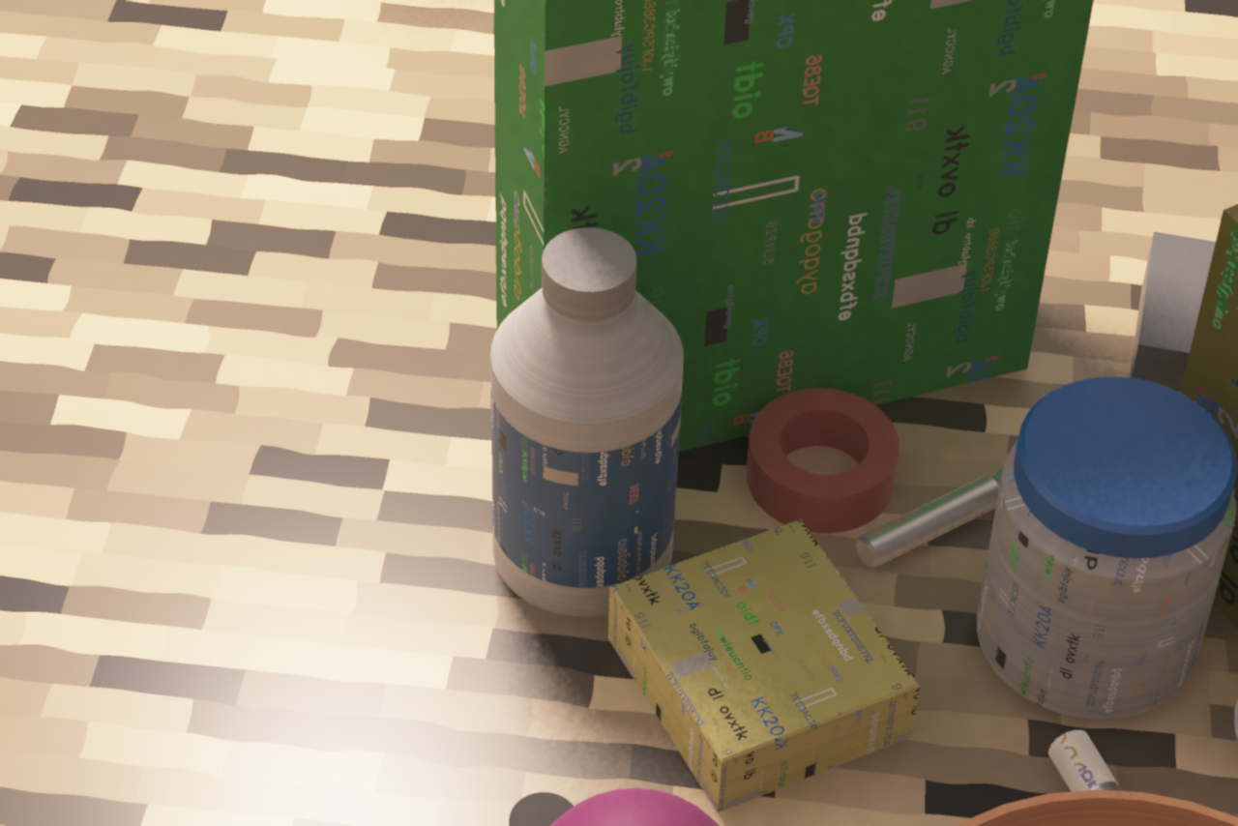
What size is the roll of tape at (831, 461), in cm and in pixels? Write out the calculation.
True size: about 5.3 cm
Edges: (748, 450), (896, 471)
Apparent size = sqrt((896 - 748)^2 + (471 - 450)^2) = 149 px
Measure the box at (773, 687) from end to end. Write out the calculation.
True size: about 8.5 cm
Edges: (719, 548), (808, 776)
Apparent size = sqrt((808 - 719)^2 + (776 - 548)^2) = 245 px
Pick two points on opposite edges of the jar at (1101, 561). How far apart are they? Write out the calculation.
True size: about 11.4 cm
Edges: (1064, 714), (1147, 381)
Apparent size = sqrt((1147 - 1064)^2 + (714 - 381)^2) = 343 px
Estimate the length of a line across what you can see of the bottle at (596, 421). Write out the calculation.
True size: about 6.2 cm
Edges: (491, 421), (679, 421)
Apparent size = 679 - 491 = 188 px
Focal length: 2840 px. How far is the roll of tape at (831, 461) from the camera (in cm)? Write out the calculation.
Distance = focal length * true size / apparent size = 2840 * 5.3 / 149 = 101.0 cm
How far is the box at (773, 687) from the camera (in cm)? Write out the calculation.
Distance = focal length * true size / apparent size = 2840 * 8.5 / 245 = 98.5 cm
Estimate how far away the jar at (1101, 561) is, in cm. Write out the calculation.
Distance = focal length * true size / apparent size = 2840 * 11.4 / 343 = 94.4 cm
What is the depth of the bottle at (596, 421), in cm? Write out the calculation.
Distance = focal length * true size / apparent size = 2840 * 6.2 / 188 = 93.7 cm
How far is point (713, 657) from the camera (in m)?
0.931
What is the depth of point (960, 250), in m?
1.008
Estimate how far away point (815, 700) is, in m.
0.919
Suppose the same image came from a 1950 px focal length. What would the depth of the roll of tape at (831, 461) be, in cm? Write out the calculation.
Distance = focal length * true size / apparent size = 1950 * 5.3 / 149 = 69.4 cm
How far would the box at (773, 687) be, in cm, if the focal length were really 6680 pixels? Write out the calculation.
Distance = focal length * true size / apparent size = 6680 * 8.5 / 245 = 231.8 cm
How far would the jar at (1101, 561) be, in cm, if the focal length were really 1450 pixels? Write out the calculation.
Distance = focal length * true size / apparent size = 1450 * 11.4 / 343 = 48.2 cm
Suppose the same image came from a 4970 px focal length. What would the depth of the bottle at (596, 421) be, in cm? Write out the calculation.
Distance = focal length * true size / apparent size = 4970 * 6.2 / 188 = 163.9 cm
